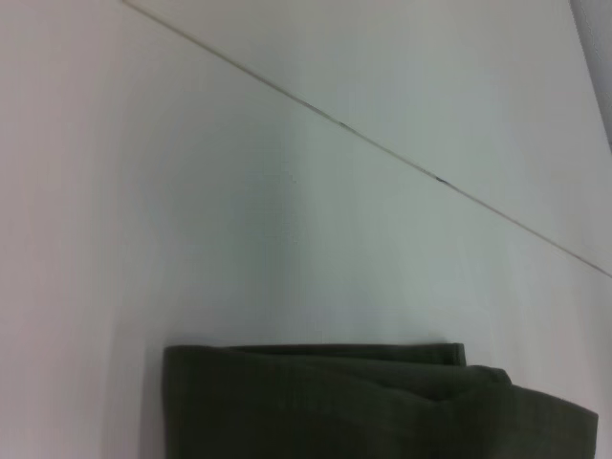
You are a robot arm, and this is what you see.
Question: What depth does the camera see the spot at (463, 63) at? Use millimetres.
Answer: 538

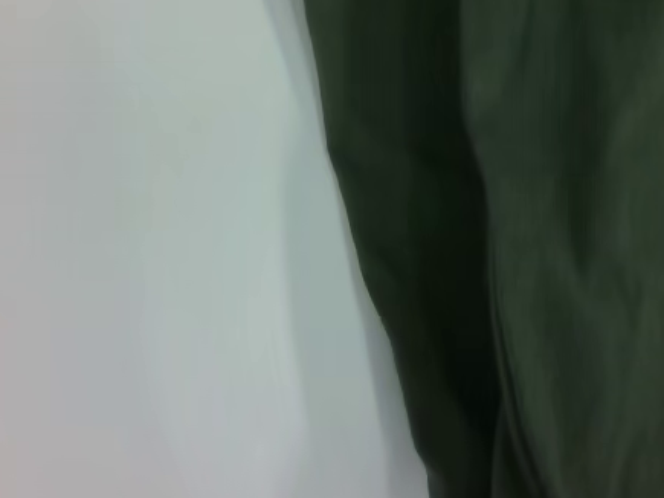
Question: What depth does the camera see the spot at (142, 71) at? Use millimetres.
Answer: 202

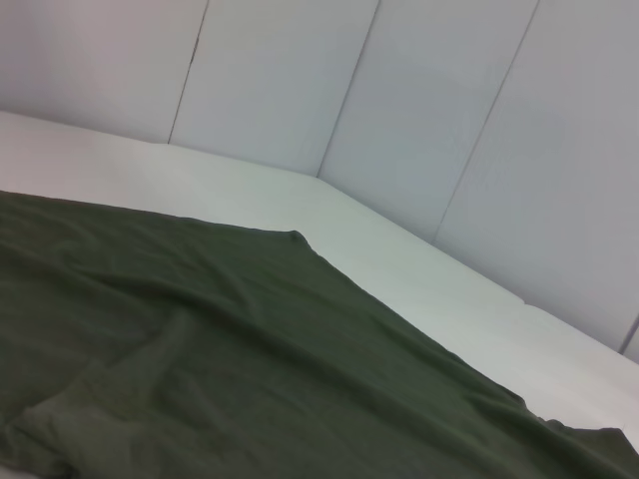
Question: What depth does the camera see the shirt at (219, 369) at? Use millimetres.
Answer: 434

